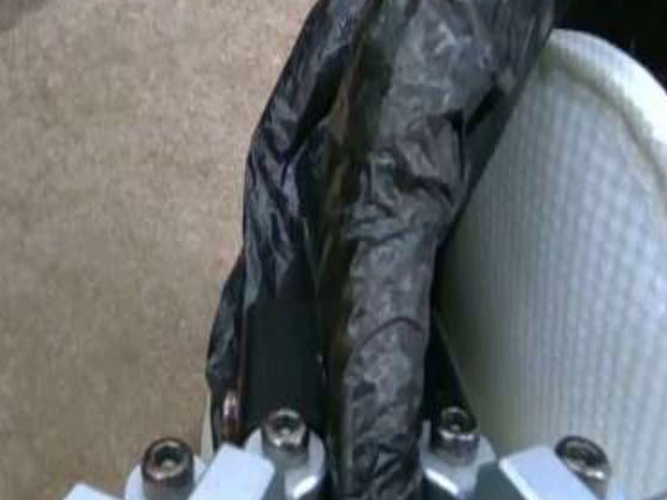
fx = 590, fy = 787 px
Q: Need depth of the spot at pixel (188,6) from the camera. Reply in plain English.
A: The depth of the spot at pixel (188,6) is 53 cm.
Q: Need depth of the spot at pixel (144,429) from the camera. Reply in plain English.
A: The depth of the spot at pixel (144,429) is 38 cm.
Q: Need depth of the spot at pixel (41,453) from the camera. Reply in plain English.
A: The depth of the spot at pixel (41,453) is 35 cm.
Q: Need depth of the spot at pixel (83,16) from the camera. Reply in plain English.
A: The depth of the spot at pixel (83,16) is 49 cm.
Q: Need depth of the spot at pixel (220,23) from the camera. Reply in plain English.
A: The depth of the spot at pixel (220,23) is 54 cm.
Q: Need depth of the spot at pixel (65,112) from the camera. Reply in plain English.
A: The depth of the spot at pixel (65,112) is 45 cm.
